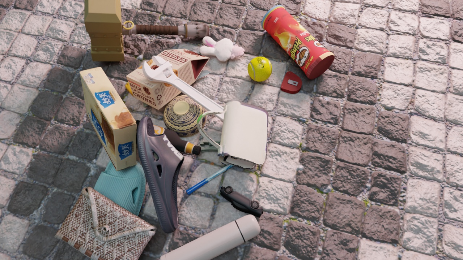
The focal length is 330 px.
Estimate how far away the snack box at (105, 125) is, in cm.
79.2
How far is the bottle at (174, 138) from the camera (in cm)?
82.9
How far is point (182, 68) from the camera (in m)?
0.844
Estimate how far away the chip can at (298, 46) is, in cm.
90.5
